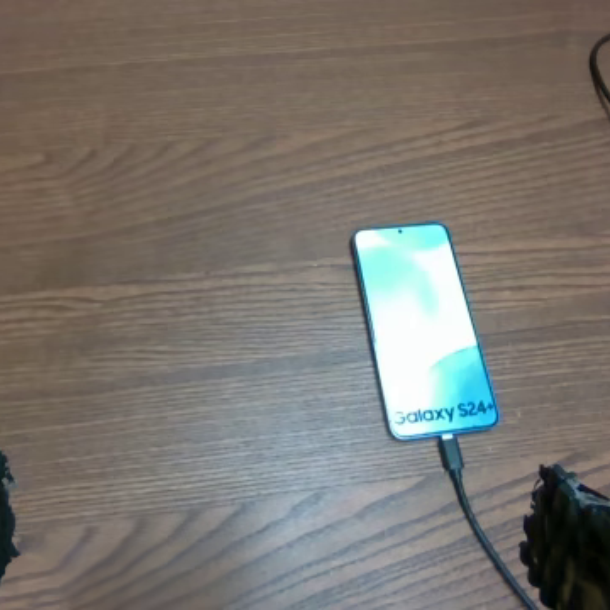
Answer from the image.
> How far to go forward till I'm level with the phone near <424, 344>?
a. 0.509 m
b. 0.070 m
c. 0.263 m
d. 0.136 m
c
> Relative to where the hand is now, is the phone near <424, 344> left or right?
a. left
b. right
b
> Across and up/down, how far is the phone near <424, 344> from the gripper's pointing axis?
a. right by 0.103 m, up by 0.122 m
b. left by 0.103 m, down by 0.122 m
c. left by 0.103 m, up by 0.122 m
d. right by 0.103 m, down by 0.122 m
d
